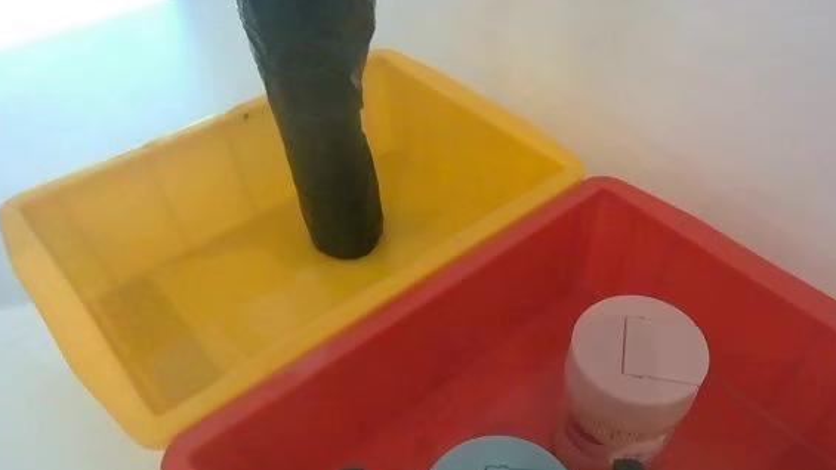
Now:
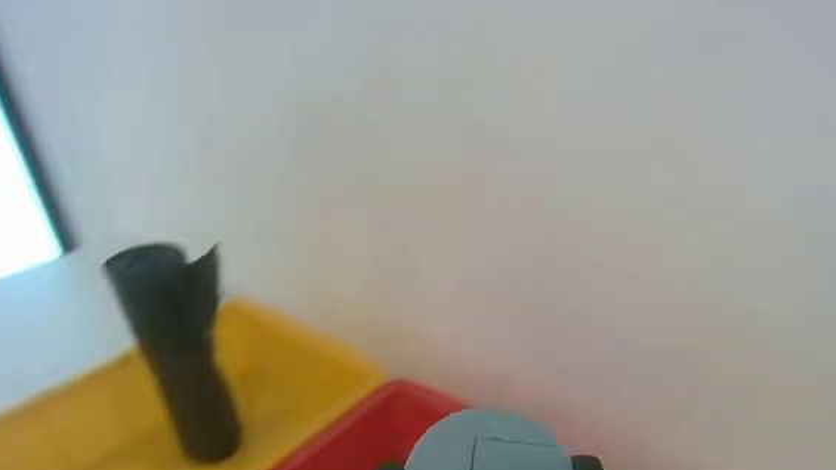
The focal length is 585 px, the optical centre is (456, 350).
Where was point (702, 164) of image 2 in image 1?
out of view
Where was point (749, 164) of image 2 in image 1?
out of view
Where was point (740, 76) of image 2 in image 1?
out of view
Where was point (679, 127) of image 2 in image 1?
out of view
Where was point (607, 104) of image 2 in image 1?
out of view
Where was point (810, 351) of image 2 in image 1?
out of view
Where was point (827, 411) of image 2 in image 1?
out of view
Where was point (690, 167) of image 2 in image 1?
out of view
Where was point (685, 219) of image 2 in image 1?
out of view
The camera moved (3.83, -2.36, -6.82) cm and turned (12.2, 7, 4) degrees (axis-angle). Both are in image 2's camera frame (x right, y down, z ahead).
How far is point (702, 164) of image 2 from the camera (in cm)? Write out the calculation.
In image 1: out of view, so can't triangulate
Depth ≈ 25.0 cm
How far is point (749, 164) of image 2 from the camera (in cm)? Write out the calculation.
In image 1: out of view, so can't triangulate
Depth ≈ 24.0 cm
